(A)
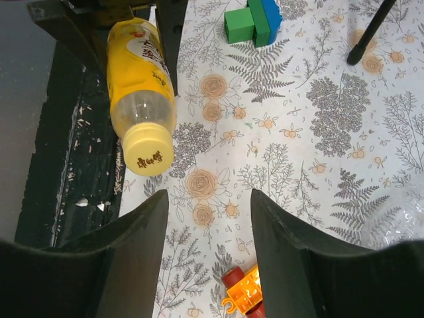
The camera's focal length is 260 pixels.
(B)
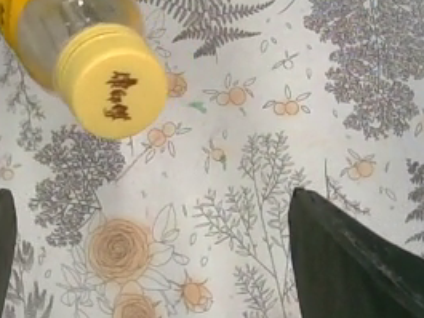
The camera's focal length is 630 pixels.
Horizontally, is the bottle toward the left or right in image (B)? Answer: Left.
